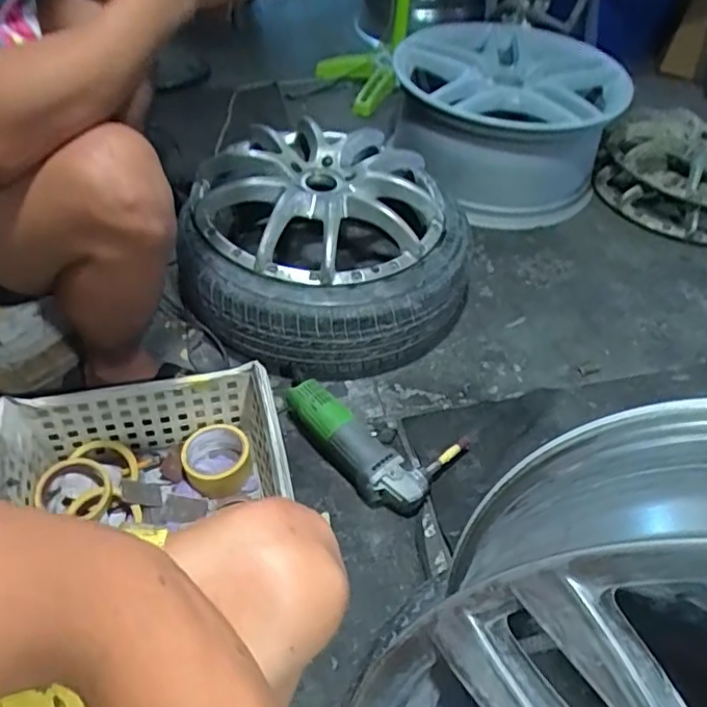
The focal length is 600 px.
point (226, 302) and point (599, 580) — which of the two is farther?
point (226, 302)

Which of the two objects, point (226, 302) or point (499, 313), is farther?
point (499, 313)

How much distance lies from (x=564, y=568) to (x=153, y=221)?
467mm

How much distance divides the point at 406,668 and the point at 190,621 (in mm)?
134

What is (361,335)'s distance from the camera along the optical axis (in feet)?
3.030

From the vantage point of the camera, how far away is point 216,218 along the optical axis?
1044 mm

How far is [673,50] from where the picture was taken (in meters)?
1.837

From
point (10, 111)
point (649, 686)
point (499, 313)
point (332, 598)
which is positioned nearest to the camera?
point (649, 686)

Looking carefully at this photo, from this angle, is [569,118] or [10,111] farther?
[569,118]

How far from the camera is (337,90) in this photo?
1737mm

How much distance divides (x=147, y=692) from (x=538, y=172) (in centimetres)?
123.2

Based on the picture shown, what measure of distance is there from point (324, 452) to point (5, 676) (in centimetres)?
66.9

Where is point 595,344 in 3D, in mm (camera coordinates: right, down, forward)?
(440, -16, 1091)

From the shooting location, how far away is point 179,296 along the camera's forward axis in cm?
109.2

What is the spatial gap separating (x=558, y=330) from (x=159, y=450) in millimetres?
732

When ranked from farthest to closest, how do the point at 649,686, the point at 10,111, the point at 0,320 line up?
1. the point at 0,320
2. the point at 10,111
3. the point at 649,686

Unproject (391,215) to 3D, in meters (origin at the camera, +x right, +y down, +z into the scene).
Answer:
(0.064, -0.232, 1.008)

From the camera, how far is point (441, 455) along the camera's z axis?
87.9 centimetres

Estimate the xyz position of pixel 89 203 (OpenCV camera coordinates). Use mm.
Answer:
(-234, -133, 532)

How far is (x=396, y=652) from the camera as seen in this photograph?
330 millimetres

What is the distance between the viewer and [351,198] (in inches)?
37.46

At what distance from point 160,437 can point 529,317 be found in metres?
0.700

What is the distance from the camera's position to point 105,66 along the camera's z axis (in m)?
0.481
